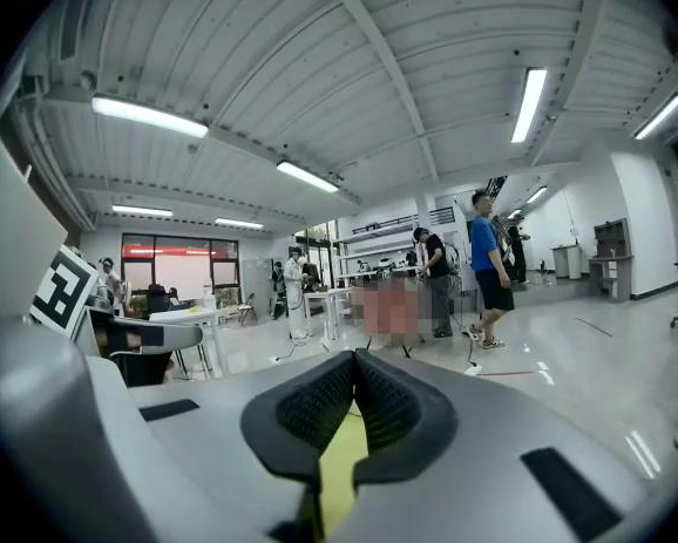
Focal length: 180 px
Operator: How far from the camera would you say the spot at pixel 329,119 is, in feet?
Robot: Approx. 6.3 feet
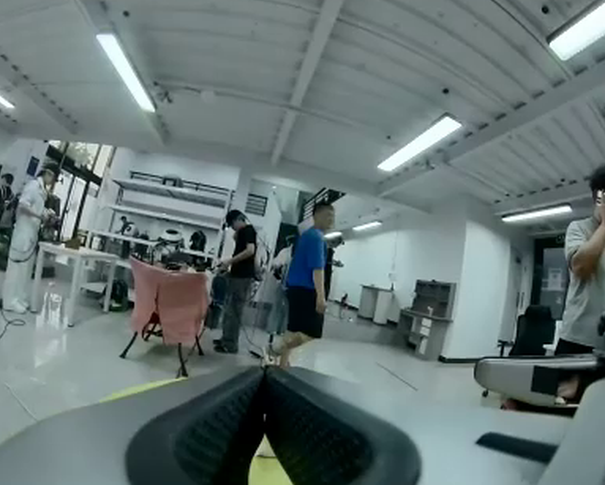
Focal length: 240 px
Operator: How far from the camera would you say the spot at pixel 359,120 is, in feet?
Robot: Approx. 9.8 feet
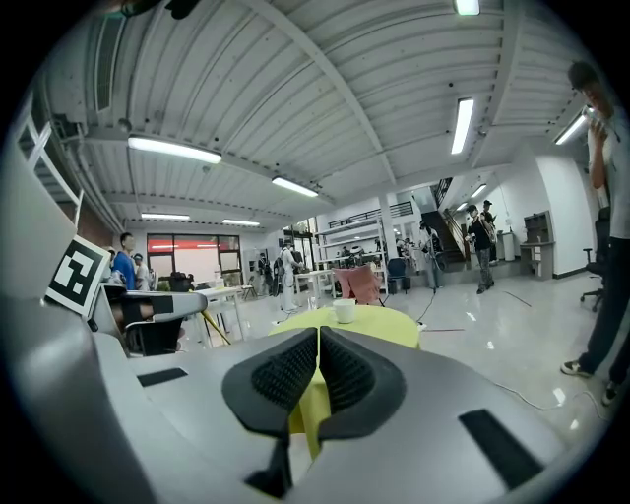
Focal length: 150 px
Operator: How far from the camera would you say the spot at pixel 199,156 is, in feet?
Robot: Approx. 5.1 feet
